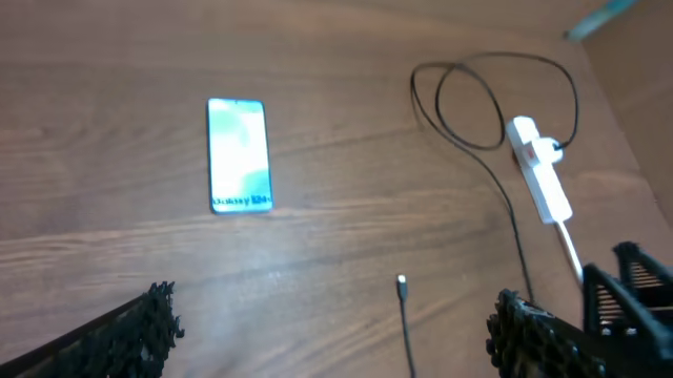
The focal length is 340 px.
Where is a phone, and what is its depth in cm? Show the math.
Location: (242, 193)
Endpoints: (209, 156), (268, 153)
Size in pixels = sqrt((268 - 209)^2 + (156 - 153)^2) = 59 px
Real size ≈ 7.3 cm
Distance from the camera = focal length * real size / size in pixels = 340 * 7.3 / 59 = 42.1 cm
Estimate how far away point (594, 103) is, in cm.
83.6
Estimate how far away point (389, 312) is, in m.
0.457
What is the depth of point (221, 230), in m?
0.410
